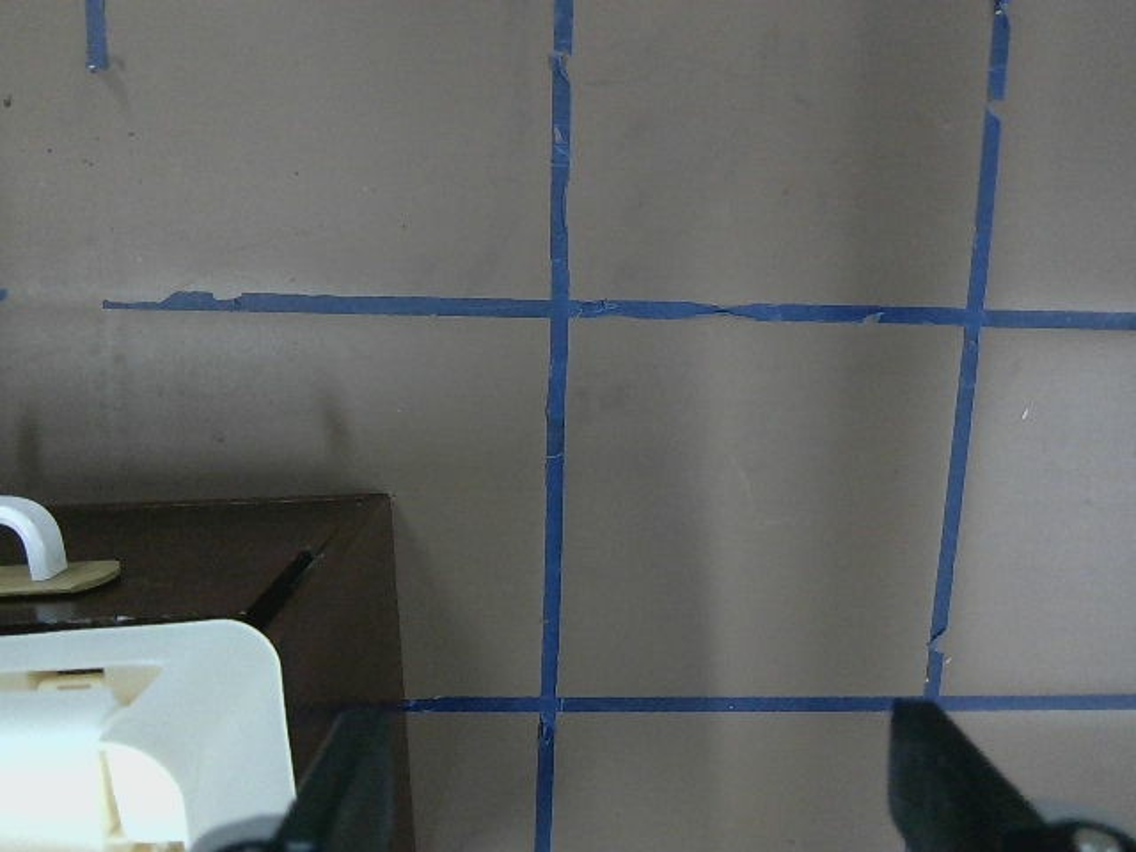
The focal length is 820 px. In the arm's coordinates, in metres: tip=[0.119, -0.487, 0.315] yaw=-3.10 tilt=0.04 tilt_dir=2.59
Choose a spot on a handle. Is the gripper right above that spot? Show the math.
Handle: pixel (41, 536)
Where the gripper would land: (576, 463)
Offset right in the picture ≈ -0.229 m
Offset up in the picture ≈ -0.005 m
Picture right, in the arm's axes = (cos(yaw), sin(yaw)) = (cos(-3.10), sin(-3.10)) = (-0.999, -0.042)
Picture up, in the arm's axes = (-sin(yaw), cos(yaw)) = (0.042, -0.999)
Move = offset right · picture right + offset up · picture up = -0.229 · (-0.999, -0.042) + (-0.005) · (0.042, -0.999) = (0.229, 0.015) m
Goal = tip + move = (0.119, -0.487) + (0.229, 0.015) = (0.348, -0.472) m
Distance to move = √(0.229² + 0.015²) = 0.229 m
Lined up (within 0.02 m)? 0.229 ≥ 0.02, so no
